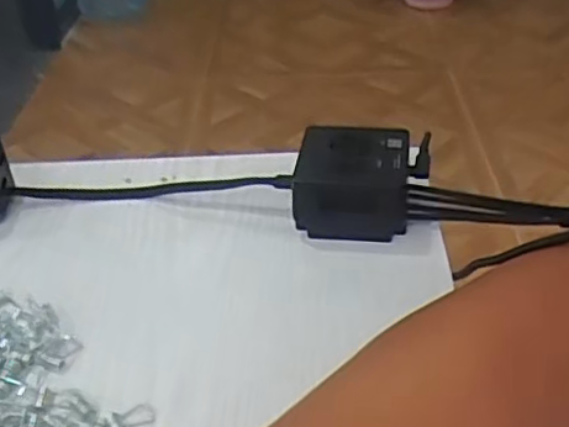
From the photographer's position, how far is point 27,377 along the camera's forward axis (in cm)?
42.2

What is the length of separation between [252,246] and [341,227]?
6.5 centimetres

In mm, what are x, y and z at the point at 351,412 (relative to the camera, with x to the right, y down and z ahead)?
(26, 76, 280)

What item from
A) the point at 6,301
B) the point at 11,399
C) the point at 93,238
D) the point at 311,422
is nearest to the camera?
the point at 311,422

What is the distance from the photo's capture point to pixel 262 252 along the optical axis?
1.676ft

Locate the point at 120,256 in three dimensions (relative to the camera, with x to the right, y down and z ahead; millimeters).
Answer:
(-111, 29, 512)

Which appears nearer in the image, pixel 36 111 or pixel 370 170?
pixel 370 170

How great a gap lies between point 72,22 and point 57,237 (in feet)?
6.518

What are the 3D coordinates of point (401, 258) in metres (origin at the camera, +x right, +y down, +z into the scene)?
(0.080, 0.031, 0.491)

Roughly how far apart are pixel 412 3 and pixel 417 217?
242.3 cm

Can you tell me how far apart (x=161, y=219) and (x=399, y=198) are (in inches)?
6.93

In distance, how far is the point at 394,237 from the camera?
0.502 metres

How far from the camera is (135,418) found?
15.51 inches

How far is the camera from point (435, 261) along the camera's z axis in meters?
0.488

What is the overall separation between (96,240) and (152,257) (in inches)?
1.75

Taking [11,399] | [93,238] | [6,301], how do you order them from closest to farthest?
[11,399]
[6,301]
[93,238]

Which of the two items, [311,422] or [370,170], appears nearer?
[311,422]

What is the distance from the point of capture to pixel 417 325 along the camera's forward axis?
1.040ft

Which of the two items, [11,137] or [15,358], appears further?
[11,137]

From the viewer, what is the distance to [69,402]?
405 millimetres

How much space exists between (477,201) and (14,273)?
1.048 feet

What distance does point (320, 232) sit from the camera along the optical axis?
1.654ft

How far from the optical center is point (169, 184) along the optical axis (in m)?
0.557
